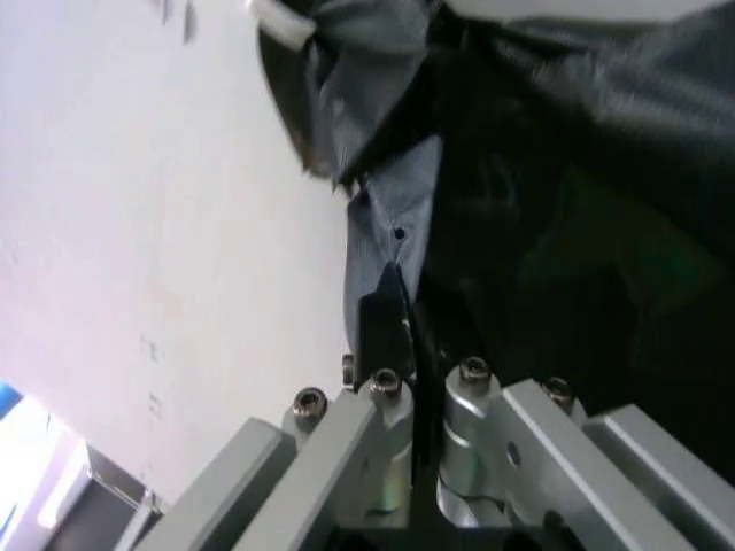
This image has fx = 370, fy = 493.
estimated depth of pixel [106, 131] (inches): 9.5
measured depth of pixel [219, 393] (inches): 14.9
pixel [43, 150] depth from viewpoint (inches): 10.9
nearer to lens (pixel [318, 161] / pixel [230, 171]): pixel [318, 161]
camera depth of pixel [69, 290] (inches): 15.2
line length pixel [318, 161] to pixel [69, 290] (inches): 15.1
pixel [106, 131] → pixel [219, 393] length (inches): 8.4
